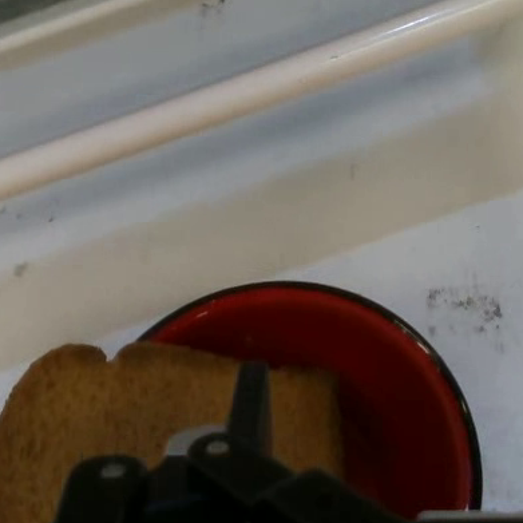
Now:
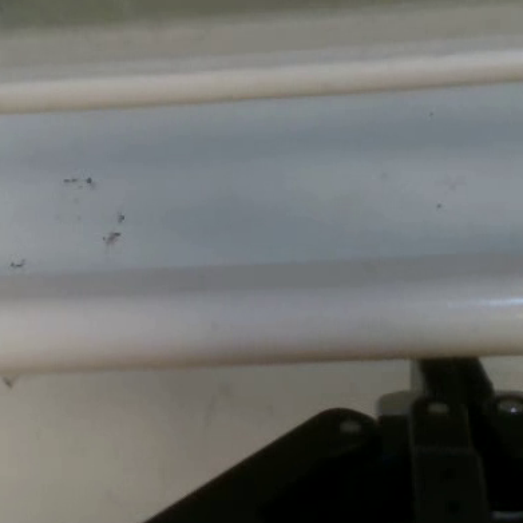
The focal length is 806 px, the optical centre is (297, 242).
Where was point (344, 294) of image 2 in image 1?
[165, 107]
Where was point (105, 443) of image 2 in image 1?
[87, 286]
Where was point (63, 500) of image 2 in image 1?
[72, 322]
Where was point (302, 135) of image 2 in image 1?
[161, 83]
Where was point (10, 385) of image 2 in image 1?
[19, 276]
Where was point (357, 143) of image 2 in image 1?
[197, 78]
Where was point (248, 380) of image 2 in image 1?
[163, 228]
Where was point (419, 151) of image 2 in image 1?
[237, 72]
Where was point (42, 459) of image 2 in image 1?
[52, 306]
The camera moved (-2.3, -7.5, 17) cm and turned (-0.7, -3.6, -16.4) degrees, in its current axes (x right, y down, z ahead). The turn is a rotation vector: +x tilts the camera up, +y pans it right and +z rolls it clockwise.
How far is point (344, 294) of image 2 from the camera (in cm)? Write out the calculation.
In image 1: (165, 107)
Lens distortion: small
Without the rotation = (165, 107) rotated by (0.7, 3.6, 16.4) degrees = (260, 73)
Disparity in y = 73 − 294 = -221 px
Pixels from centre = 73 − 242 = -169 px
Depth = (focal length × move down − pixels from centre × move ahead) ÷ disparity = (806 × (-7.5) − (-169) × 17) ÷ (-221) = (-6045 − (-2873)) ÷ (-221) = -3172 ÷ (-221) = 14.4 cm
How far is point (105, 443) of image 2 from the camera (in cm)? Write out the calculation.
In image 1: (87, 286)
Lens distortion: small
Without the rotation = (87, 286) rotated by (0.7, 3.6, 16.4) degrees = (137, 223)
Disparity in y = 223 − 443 = -220 px
Pixels from centre = 223 − 242 = -19 px
Depth = (focal length × move down − pixels from centre × move ahead) ÷ disparity = (806 × (-7.5) − (-19) × 17) ÷ (-220) = (-6045 − (-323)) ÷ (-220) = -5722 ÷ (-220) = 26.0 cm
